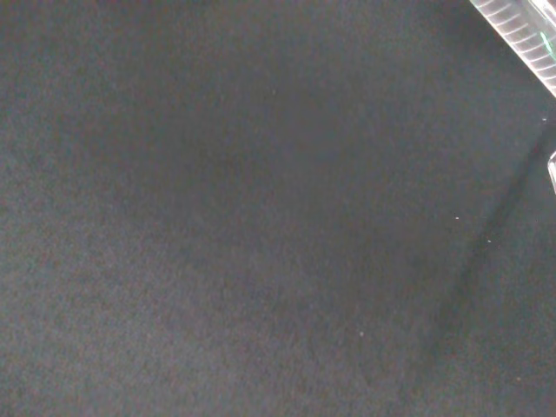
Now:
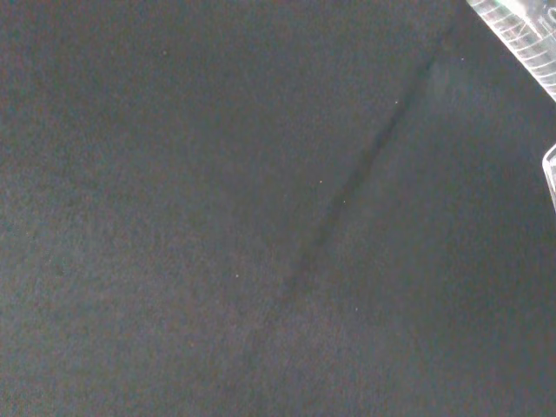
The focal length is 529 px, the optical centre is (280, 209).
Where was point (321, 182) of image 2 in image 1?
[455, 219]
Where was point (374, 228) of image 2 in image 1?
[532, 275]
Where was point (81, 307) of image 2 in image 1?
[192, 367]
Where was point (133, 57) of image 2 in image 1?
[242, 101]
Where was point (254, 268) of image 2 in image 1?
[382, 324]
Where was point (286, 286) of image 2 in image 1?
[422, 347]
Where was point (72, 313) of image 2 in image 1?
[183, 373]
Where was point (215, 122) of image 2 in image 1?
[328, 159]
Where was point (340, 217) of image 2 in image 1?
[484, 262]
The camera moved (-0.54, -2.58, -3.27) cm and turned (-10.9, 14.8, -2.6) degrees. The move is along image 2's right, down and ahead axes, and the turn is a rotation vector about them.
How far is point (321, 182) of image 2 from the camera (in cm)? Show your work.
Same point in image 1: (455, 219)
Lens distortion: small
With the camera's turn undone = (455, 219) rotated by (10.9, -14.8, 2.6) degrees = (315, 124)
Parallax in y = 124 - 182 = -58 px
Pixels from centre = 124 - 209 = -85 px
Depth = (focal length * move down - pixels from centre * move ahead) / parallax = (529 * (-2.58) - (-85) * (-3.27)) / (-58) = (-1364.82 - 277.95) / (-58) = -1642.77 / (-58) = 28.3 cm
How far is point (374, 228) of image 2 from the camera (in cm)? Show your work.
Same point in image 1: (532, 275)
Lens distortion: small
With the camera's turn undone = (532, 275) rotated by (10.9, -14.8, 2.6) degrees = (378, 180)
Parallax in y = 180 - 228 = -48 px
Pixels from centre = 180 - 209 = -29 px
Depth = (focal length * move down - pixels from centre * move ahead) / parallax = (529 * (-2.58) - (-29) * (-3.27)) / (-48) = (-1364.82 - 94.83) / (-48) = -1459.65 / (-48) = 30.4 cm
